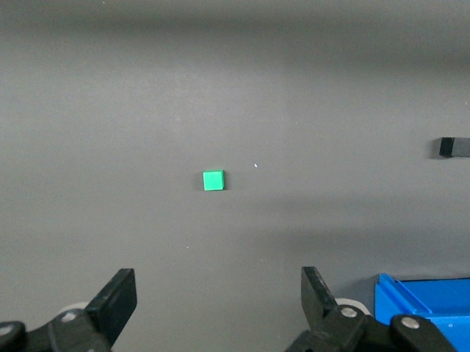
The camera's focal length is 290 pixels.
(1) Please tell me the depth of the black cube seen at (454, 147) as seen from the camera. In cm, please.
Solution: ~53.8 cm
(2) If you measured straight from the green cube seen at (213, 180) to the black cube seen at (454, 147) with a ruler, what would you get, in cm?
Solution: ~46.5 cm
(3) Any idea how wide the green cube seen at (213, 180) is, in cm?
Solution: ~4.3 cm
